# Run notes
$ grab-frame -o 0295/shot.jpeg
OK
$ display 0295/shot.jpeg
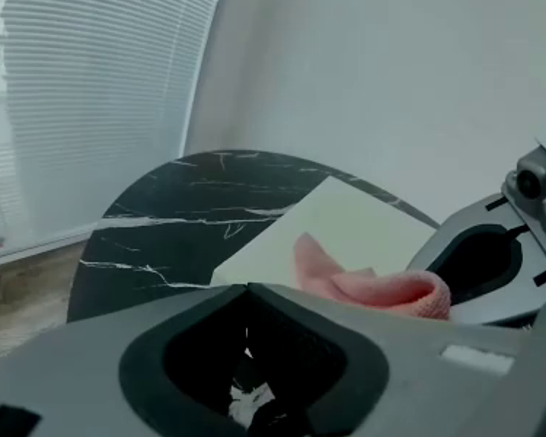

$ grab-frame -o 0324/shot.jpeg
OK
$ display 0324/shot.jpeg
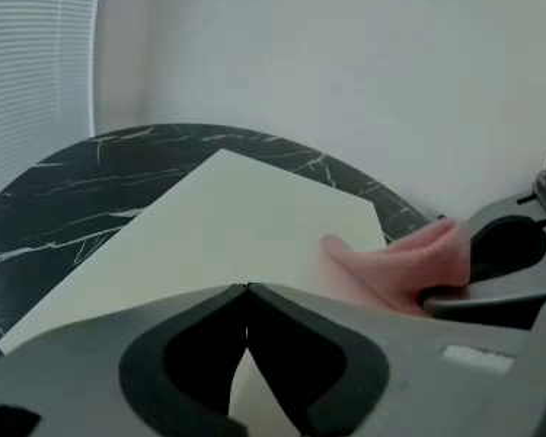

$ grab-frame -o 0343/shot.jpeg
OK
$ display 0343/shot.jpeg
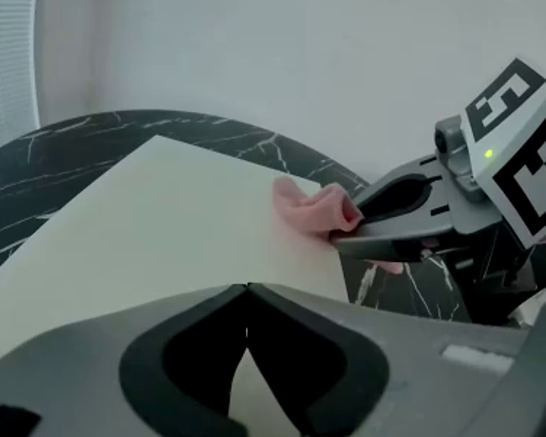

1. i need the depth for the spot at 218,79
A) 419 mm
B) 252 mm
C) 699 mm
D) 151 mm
C
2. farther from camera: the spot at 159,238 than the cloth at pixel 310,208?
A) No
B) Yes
A
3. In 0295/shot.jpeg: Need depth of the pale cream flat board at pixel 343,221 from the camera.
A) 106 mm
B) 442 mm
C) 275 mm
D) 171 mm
C
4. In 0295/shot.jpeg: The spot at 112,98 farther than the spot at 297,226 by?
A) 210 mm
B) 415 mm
B
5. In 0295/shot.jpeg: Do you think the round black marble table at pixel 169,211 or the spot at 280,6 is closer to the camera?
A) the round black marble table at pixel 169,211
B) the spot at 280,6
A
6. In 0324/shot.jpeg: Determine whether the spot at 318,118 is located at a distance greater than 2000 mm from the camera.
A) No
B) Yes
A
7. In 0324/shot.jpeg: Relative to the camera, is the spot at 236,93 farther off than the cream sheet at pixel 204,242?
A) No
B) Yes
B
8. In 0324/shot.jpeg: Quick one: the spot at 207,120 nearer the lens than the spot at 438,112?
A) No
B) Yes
A
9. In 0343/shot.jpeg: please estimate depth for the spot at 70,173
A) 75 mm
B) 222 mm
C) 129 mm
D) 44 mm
B
